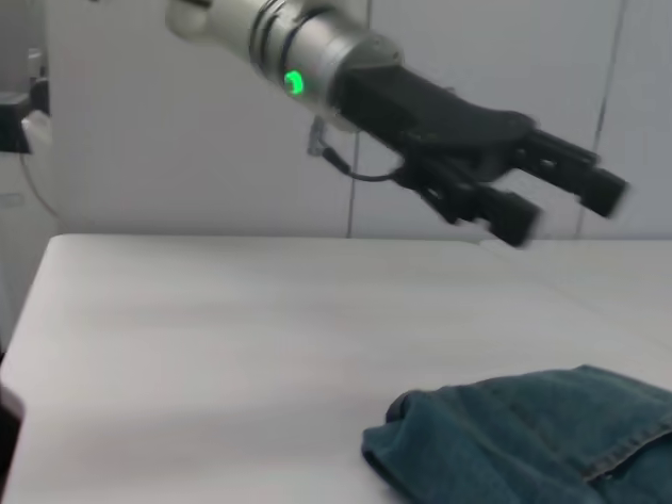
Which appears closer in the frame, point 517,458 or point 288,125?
point 517,458

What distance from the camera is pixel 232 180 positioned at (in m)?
0.848

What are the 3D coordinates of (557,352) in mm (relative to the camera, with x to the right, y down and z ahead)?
(202, 91, 590)

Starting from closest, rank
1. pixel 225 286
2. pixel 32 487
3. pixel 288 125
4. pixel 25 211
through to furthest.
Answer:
pixel 32 487, pixel 225 286, pixel 288 125, pixel 25 211

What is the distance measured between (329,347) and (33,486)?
0.853ft

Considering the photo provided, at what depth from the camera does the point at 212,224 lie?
33.90 inches

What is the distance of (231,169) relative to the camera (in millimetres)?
843

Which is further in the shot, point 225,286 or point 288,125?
point 288,125

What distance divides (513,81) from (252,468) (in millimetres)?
688

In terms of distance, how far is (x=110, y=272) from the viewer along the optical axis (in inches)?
27.37

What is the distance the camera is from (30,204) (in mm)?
1433

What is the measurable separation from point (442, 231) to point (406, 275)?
19.4 centimetres

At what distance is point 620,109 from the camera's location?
0.941 metres

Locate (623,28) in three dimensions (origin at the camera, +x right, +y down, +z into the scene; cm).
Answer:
(40.0, -31.1, 90.2)

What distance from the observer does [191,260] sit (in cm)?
76.2

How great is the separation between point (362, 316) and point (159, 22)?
0.427 m

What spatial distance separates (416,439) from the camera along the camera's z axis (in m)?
0.372
